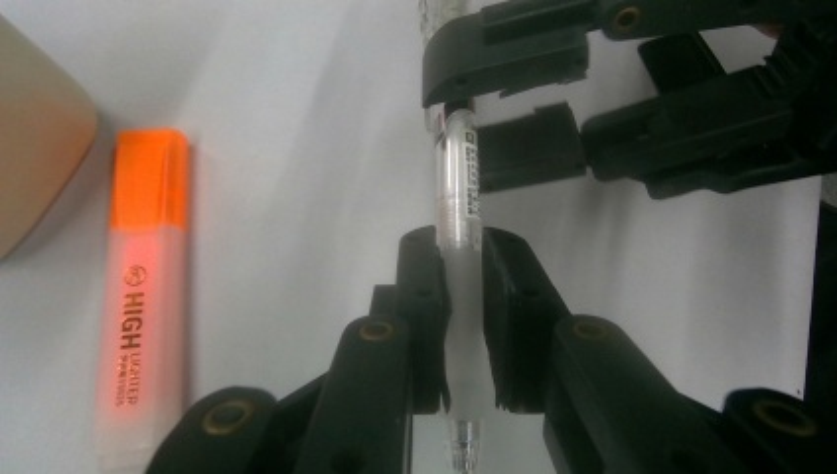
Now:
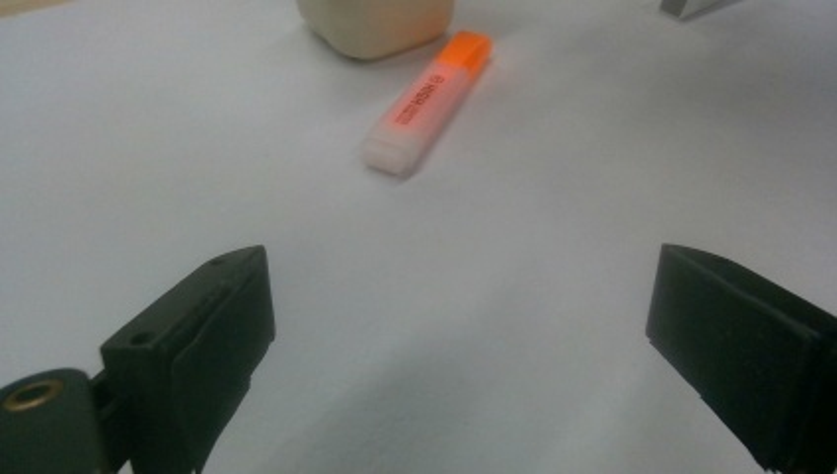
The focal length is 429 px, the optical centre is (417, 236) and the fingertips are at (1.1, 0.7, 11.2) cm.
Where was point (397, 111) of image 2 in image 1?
[112, 378]
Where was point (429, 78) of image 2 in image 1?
[123, 277]
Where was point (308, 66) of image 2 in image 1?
out of view
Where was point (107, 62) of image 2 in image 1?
out of view
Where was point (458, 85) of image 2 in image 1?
[171, 263]
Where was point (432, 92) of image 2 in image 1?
[143, 309]
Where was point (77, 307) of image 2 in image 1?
out of view
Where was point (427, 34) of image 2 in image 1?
[77, 153]
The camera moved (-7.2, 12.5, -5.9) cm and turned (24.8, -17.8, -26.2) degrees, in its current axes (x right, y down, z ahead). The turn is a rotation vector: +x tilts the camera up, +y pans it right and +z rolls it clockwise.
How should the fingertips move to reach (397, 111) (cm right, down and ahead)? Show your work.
Same point in image 1: (112, 378)
Lens distortion: small
Without the rotation = (112, 378) rotated by (-24.8, 17.8, 26.2) degrees = (176, 437)
Shift in y = 437 − 111 = 326 px
Pixels from centre = 437 − 236 = 201 px
Depth = (focal length × move down − pixels from centre × move ahead) ÷ shift = (429 × 12.5 − 201 × (-5.9)) ÷ 326 = (5362.5 − (-1185.9)) ÷ 326 = 6548.4 ÷ 326 = 20.1 cm
Right of the camera = (x − centre x) × depth ÷ focal length = (397 − 417) × 20.1 ÷ 429 = -0.9 cm
Down from the camera = (y − centre y) × depth ÷ focal length = (111 − 236) × 20.1 ÷ 429 = -5.9 cm
Offset = (right, down, depth) − fingertips = (-0.9, -5.9, 20.1) − (1.1, 0.7, 11.2) = (-2.0, -6.6, 8.9) cm
Between the fingers? no
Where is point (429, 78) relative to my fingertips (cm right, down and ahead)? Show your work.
Same point in image 1: (123, 277)
Lens distortion: small
Without the rotation = (123, 277) rotated by (-24.8, 17.8, 26.2) degrees = (244, 354)
Shift in y = 354 − 78 = 276 px
Pixels from centre = 354 − 236 = 118 px
Depth = (focal length × move down − pixels from centre × move ahead) ÷ shift = (429 × 12.5 − 118 × (-5.9)) ÷ 276 = (5362.5 − (-696.2)) ÷ 276 = 6058.7 ÷ 276 = 22.0 cm
Right of the camera = (x − centre x) × depth ÷ focal length = (429 − 417) × 22.0 ÷ 429 = 0.6 cm
Down from the camera = (y − centre y) × depth ÷ focal length = (78 − 236) × 22.0 ÷ 429 = -8.1 cm
Offset = (right, down, depth) − fingertips = (0.6, -8.1, 22.0) − (1.1, 0.7, 11.2) = (-0.5, -8.8, 10.8) cm
Between the fingers? no
